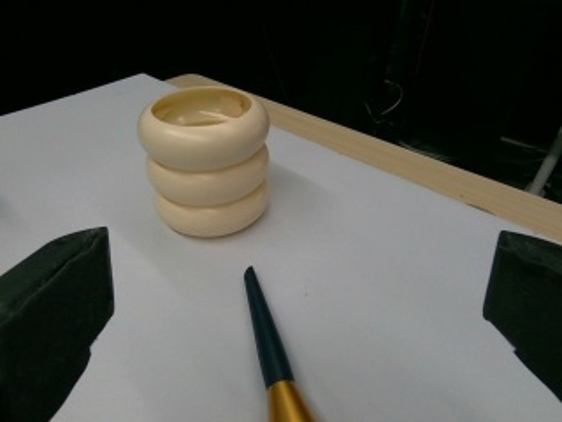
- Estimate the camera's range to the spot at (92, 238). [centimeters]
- Roughly 6.9cm
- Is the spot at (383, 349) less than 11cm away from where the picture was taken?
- No
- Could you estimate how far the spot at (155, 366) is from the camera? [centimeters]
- Roughly 22.8cm
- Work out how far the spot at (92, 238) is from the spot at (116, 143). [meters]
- Roughly 0.420m
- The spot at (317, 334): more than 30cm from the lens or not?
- No
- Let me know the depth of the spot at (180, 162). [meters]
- Roughly 0.270m
